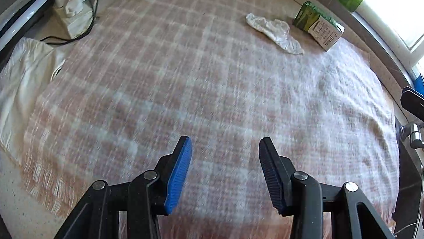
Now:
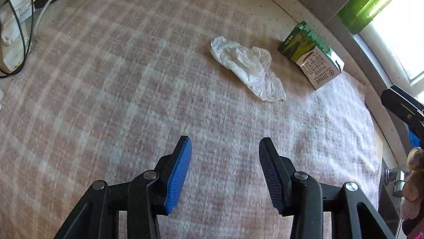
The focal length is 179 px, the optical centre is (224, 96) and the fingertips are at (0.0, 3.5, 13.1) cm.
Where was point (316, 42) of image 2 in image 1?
[320, 13]
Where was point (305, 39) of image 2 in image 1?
[311, 12]
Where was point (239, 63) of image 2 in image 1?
[267, 28]
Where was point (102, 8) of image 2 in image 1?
out of view
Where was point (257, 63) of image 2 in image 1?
[280, 28]
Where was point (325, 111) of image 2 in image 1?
[336, 64]
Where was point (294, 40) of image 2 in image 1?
[304, 14]
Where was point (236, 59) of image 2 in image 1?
[265, 26]
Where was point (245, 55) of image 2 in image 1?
[270, 24]
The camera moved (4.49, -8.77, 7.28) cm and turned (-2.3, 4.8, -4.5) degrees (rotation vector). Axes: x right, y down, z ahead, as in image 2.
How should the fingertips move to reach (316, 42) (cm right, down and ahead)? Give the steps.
In image 1: (320, 13)
Lens distortion: too large to triangulate
Depth ≈ 25.1 cm
Right of the camera ≈ 14.7 cm
Down from the camera ≈ -8.5 cm
From the fingertips = (right, down, depth) - fingertips = (14.7, -8.5, 25.1) - (0.0, 3.5, 13.1) = (14.7, -12.0, 12.0) cm
Between the fingers? no
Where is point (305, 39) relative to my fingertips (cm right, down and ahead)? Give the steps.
In image 1: (311, 12)
Lens distortion: too large to triangulate
Depth ≈ 25.7 cm
Right of the camera ≈ 13.0 cm
Down from the camera ≈ -9.1 cm
From the fingertips = (right, down, depth) - fingertips = (13.0, -9.1, 25.7) - (0.0, 3.5, 13.1) = (13.0, -12.6, 12.6) cm
Between the fingers? no
